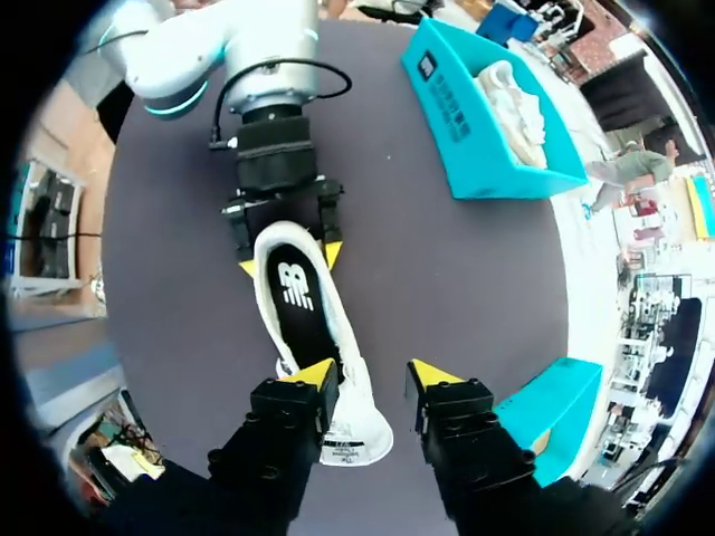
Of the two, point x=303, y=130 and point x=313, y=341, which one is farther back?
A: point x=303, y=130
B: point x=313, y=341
B: point x=313, y=341
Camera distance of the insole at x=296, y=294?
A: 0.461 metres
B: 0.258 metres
B: 0.258 metres
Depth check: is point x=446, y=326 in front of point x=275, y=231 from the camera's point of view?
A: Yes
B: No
B: No
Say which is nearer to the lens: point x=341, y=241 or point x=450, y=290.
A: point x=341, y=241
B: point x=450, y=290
A: point x=341, y=241
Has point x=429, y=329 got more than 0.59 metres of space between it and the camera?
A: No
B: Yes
A: No
